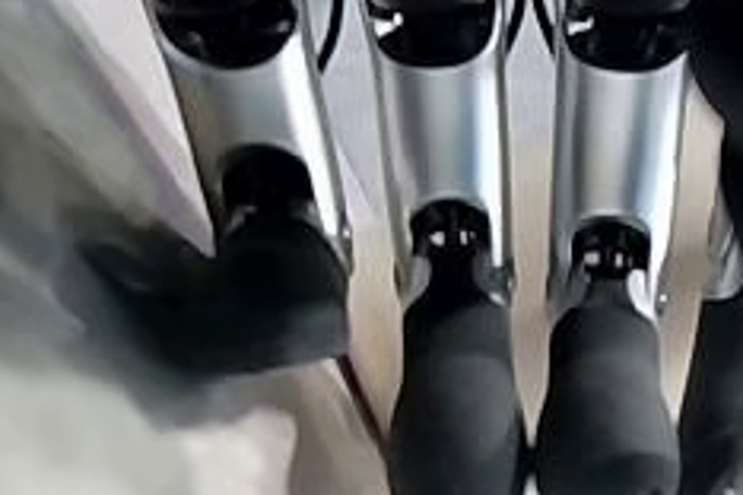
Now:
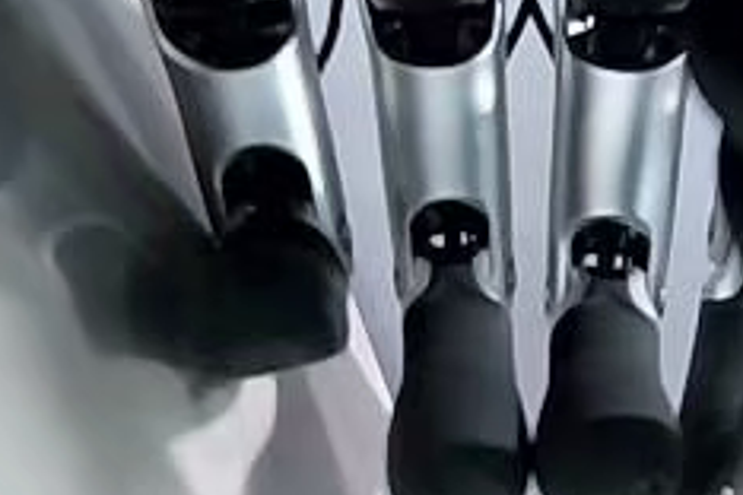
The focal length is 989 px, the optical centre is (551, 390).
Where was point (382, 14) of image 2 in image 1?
on the gripper
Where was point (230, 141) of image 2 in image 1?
on the gripper
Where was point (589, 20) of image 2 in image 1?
on the gripper
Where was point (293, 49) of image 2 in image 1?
on the gripper
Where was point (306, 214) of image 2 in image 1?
on the gripper
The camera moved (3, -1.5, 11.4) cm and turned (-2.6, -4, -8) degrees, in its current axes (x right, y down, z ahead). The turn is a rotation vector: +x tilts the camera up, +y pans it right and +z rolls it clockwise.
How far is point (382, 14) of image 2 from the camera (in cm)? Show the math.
Match in image 1: it moves with the camera, so can't triangulate
Estimated depth ≈ 12.6 cm
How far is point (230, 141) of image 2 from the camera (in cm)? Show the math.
Match in image 1: it moves with the camera, so can't triangulate
Estimated depth ≈ 12.4 cm
